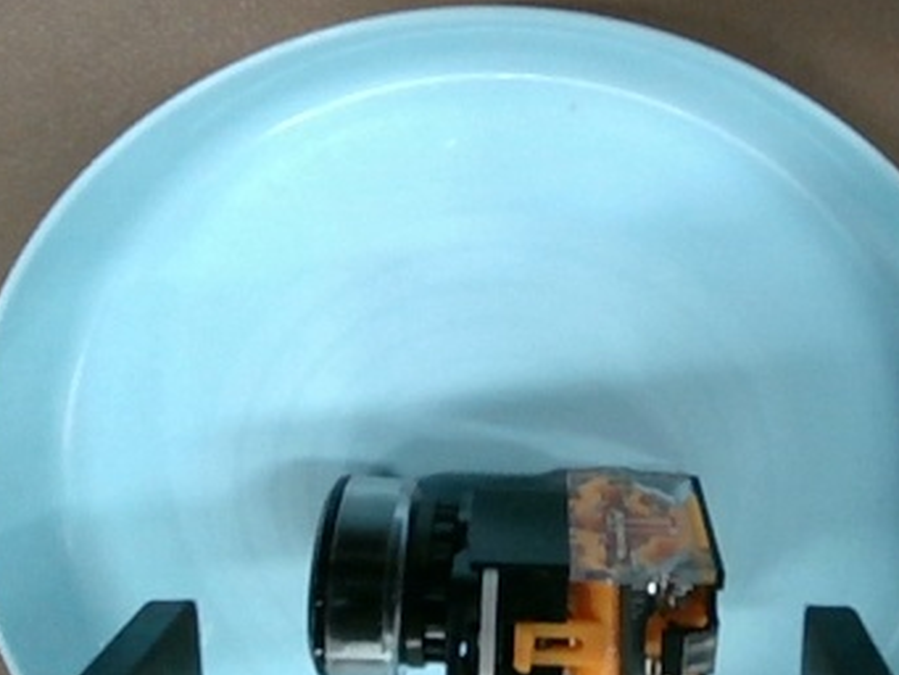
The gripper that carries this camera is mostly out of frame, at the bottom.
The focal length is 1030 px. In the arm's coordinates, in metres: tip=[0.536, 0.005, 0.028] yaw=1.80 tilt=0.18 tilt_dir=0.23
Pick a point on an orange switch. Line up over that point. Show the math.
Orange switch: at (557, 594)
Spot straight below the gripper: (500, 661)
Error right in the image ≈ 0.009 m
Error up in the image ≈ 0.012 m
Image right, in the arm's axes = (cos(yaw), sin(yaw)) = (cos(1.80), sin(1.80)) = (-0.227, 0.974)
Image up, in the arm's axes = (-sin(yaw), cos(yaw)) = (-0.974, -0.227)
Move = error right × image right + error up × image up = 0.009 × (-0.227, 0.974) + 0.012 × (-0.974, -0.227) = (-0.014, 0.006) m
Target = tip + move = (0.536, 0.005) + (-0.014, 0.006) = (0.522, 0.011) m
Distance to move = √((-0.014)² + 0.006²) = 0.015 m
Lined up to begin with (within 0.02 m)? 0.015 < 0.02, so yes
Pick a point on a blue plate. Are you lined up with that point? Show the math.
Blue plate: at (241, 238)
Spot straight below the gripper: (500, 661)
Error right in the image ≈ -0.045 m
Error up in the image ≈ 0.064 m
Image right, in the arm's axes = (cos(yaw), sin(yaw)) = (cos(1.80), sin(1.80)) = (-0.227, 0.974)
Image up, in the arm's axes = (-sin(yaw), cos(yaw)) = (-0.974, -0.227)
Move = error right × image right + error up × image up = -0.045 × (-0.227, 0.974) + 0.064 × (-0.974, -0.227) = (-0.052, -0.058) m
Target = tip + move = (0.536, 0.005) + (-0.052, -0.058) = (0.484, -0.053) m
Distance to move = √((-0.052)² + (-0.058)²) = 0.078 m
Lined up (within 0.02 m)? 0.078 ≥ 0.02, so no
